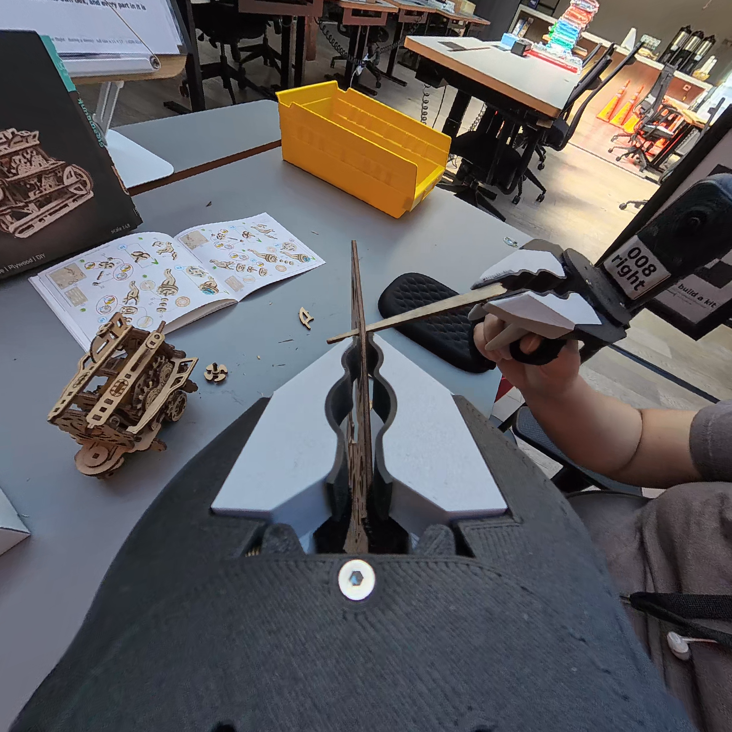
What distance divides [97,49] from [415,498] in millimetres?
560

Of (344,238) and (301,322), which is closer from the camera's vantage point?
(301,322)

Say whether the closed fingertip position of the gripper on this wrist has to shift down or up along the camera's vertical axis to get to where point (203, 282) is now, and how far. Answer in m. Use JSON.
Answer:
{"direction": "up", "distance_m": 0.084}

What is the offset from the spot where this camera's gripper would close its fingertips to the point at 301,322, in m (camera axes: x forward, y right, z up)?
(0.234, -0.080, 0.040)

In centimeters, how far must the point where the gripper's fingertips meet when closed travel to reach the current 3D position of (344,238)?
41.3

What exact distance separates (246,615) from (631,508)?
476 mm

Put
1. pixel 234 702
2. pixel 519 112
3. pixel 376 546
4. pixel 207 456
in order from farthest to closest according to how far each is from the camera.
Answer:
pixel 519 112 → pixel 376 546 → pixel 207 456 → pixel 234 702

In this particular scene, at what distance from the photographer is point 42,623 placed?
19.3 cm

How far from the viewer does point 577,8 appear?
13.925ft

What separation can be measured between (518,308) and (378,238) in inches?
16.48

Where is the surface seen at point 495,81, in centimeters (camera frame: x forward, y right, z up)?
(130.4, 55.0, 121.0)

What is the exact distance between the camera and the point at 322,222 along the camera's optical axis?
0.523 metres

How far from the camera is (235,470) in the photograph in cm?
7.3

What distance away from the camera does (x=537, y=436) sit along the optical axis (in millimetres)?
533

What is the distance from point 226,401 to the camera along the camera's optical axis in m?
0.305

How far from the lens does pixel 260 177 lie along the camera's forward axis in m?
0.555

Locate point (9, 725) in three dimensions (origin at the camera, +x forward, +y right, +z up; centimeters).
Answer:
(16.9, -19.6, -19.8)

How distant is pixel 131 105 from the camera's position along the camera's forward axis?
2.141 meters

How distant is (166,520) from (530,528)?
7.3 centimetres

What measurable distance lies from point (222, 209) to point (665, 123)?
6687 mm

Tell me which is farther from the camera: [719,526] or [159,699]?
[719,526]

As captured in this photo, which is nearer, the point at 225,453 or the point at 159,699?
the point at 159,699

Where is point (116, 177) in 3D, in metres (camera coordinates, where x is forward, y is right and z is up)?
(0.355, -0.289, 0.218)

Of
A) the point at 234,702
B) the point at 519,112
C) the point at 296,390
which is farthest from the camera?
the point at 519,112

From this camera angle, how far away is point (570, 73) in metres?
2.471

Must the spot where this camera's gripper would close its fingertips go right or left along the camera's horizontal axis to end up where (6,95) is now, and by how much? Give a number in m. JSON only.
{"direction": "left", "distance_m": 0.311}

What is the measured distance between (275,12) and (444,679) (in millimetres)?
2963
